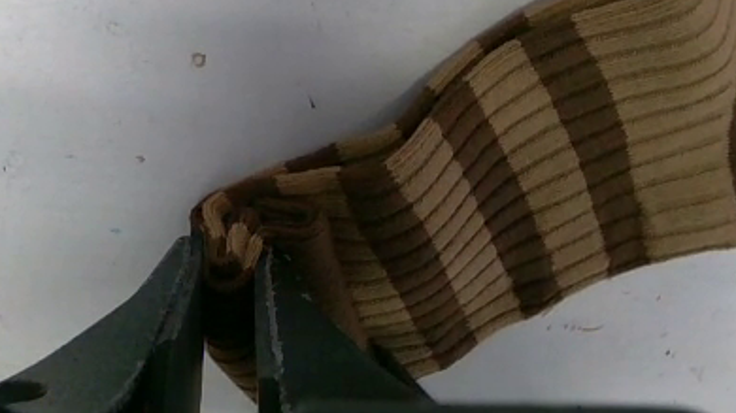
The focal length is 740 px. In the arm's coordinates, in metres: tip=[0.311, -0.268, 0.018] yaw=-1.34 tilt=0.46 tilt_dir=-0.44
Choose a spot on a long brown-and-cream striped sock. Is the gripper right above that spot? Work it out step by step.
Long brown-and-cream striped sock: at (625, 136)
Spot straight below the gripper: (221, 228)
Offset right in the picture ≈ 0.087 m
Offset up in the picture ≈ 0.017 m
Picture right, in the arm's axes = (cos(yaw), sin(yaw)) = (cos(-1.34), sin(-1.34)) = (0.229, -0.973)
Picture up, in the arm's axes = (-sin(yaw), cos(yaw)) = (0.973, 0.229)
Move = offset right × picture right + offset up × picture up = 0.087 × (0.229, -0.973) + 0.017 × (0.973, 0.229) = (0.036, -0.081) m
Target = tip + move = (0.311, -0.268) + (0.036, -0.081) = (0.347, -0.349) m
Length of the move = √(0.036² + (-0.081)²) = 0.089 m
Lined up (within 0.02 m)? 0.089 ≥ 0.02, so no
